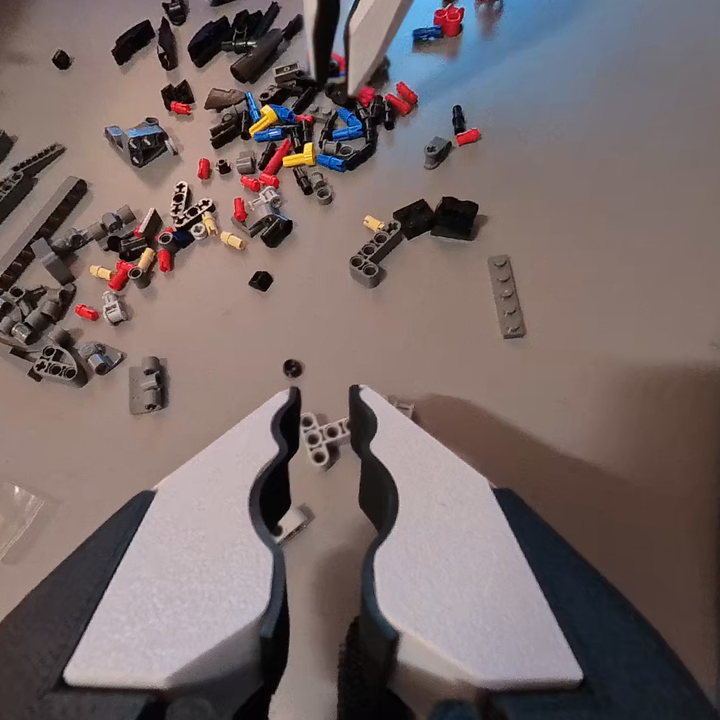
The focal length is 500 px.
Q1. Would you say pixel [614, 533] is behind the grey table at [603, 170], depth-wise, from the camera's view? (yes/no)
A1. no

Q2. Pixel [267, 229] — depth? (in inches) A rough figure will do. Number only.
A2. 10

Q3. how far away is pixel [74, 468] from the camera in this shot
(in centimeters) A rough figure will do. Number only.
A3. 20

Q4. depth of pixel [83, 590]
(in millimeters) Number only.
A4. 67

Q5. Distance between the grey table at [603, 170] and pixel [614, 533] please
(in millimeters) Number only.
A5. 168

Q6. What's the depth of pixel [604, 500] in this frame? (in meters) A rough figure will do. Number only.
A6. 0.18

